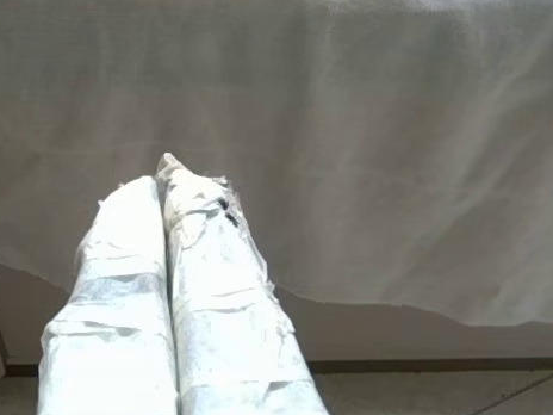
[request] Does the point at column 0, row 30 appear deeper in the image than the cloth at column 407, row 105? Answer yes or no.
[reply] No.
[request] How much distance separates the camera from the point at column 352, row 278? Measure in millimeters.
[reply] 541 millimeters.
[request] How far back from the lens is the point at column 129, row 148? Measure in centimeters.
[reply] 41.0 centimeters.
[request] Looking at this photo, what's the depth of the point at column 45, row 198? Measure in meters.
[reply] 0.427 meters.
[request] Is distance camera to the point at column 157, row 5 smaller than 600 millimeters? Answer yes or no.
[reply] Yes.
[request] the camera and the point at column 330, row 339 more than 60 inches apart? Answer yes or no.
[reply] No.
